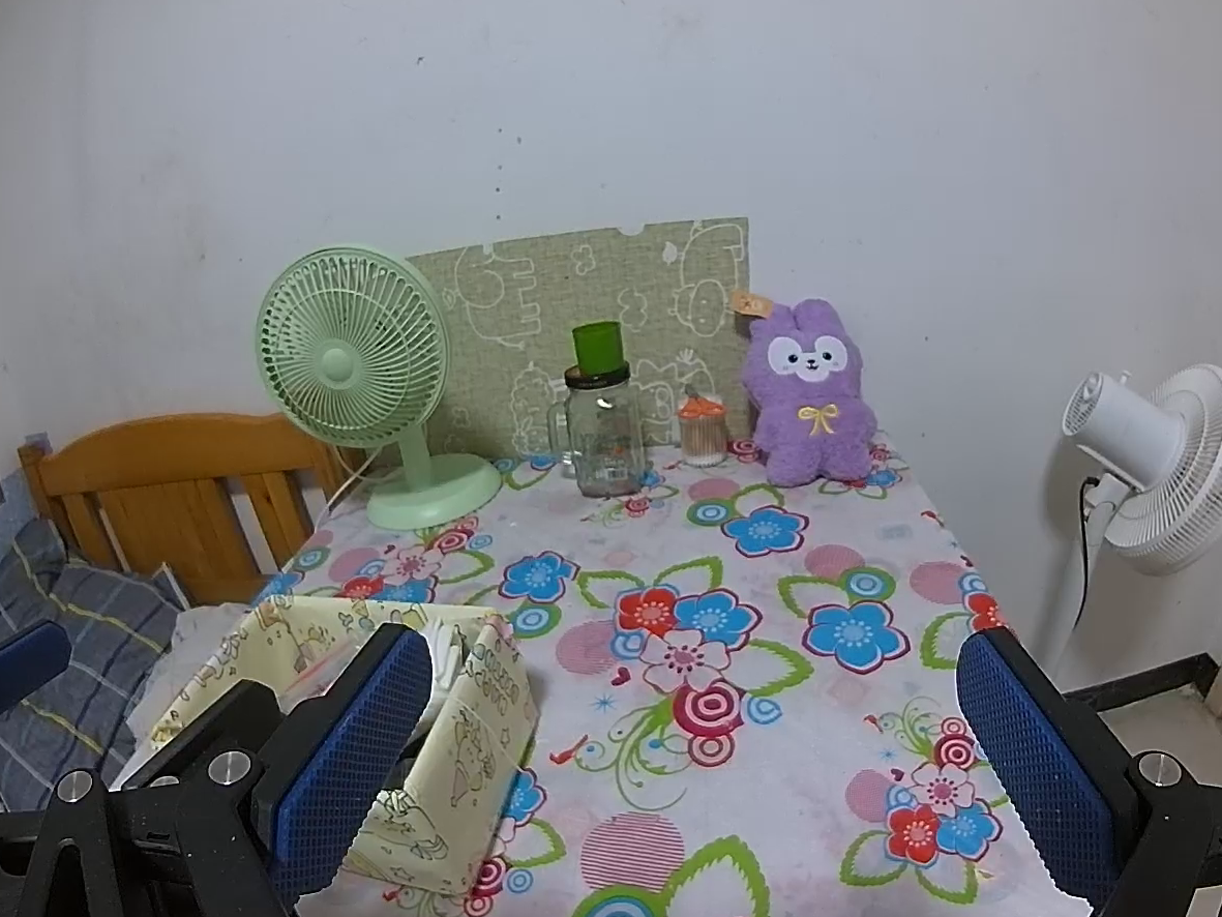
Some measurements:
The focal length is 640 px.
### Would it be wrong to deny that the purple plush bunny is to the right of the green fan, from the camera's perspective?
yes

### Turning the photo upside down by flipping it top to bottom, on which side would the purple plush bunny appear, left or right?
right

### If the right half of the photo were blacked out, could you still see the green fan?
yes

